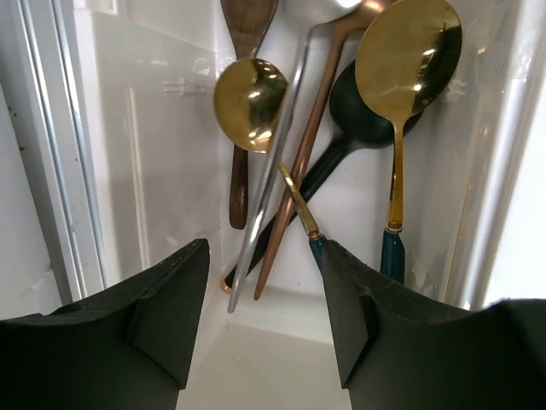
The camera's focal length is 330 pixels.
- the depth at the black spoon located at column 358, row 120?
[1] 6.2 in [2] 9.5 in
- 1
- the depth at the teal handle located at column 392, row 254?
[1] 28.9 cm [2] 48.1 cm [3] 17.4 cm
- 3
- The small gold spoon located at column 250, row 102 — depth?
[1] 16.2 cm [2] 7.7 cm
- 1
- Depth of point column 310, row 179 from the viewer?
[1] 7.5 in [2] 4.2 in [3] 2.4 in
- 1
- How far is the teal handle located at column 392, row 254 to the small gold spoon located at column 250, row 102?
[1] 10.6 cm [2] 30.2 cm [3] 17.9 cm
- 1
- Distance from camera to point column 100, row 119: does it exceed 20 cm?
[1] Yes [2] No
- 2
